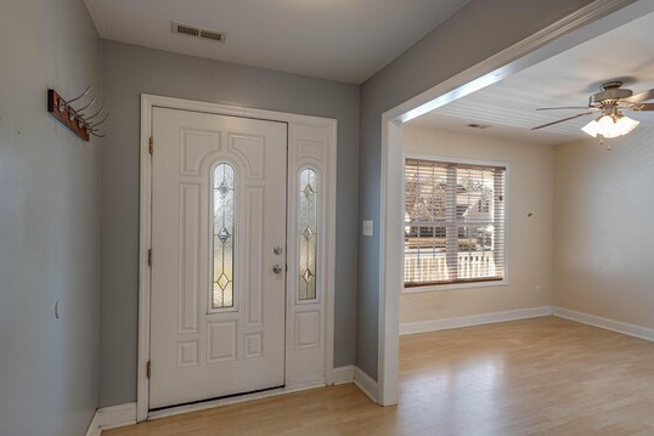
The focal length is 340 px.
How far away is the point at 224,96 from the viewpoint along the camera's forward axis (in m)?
2.69

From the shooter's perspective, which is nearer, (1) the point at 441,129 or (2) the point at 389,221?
(2) the point at 389,221

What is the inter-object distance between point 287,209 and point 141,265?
3.69 ft

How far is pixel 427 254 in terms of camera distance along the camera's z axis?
14.7 feet

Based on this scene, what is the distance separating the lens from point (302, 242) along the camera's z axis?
115 inches

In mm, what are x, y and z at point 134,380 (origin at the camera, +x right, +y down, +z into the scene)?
(-1342, 1144, 2463)

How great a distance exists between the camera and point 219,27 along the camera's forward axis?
224cm

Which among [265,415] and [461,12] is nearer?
[461,12]

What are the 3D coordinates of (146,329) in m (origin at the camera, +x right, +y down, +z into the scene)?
(-1.27, 0.80, 2.49)

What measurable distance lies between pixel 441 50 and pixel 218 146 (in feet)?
5.64

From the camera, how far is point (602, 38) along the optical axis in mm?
2138

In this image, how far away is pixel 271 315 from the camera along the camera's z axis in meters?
2.81

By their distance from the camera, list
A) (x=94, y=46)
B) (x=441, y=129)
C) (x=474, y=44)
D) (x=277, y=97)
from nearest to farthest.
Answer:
(x=474, y=44), (x=94, y=46), (x=277, y=97), (x=441, y=129)

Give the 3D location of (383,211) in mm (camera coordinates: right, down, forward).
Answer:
(457, -47, 2678)

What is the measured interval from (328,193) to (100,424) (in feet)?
7.54

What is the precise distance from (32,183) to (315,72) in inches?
82.2

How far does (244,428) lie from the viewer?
7.68 feet

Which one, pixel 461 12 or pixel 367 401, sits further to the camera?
pixel 367 401

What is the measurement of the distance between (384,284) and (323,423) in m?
1.06

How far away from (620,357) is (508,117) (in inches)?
113

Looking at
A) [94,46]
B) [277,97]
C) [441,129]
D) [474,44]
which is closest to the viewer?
[474,44]

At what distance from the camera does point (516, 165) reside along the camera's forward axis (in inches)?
193

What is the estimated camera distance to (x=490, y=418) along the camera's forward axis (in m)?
2.38
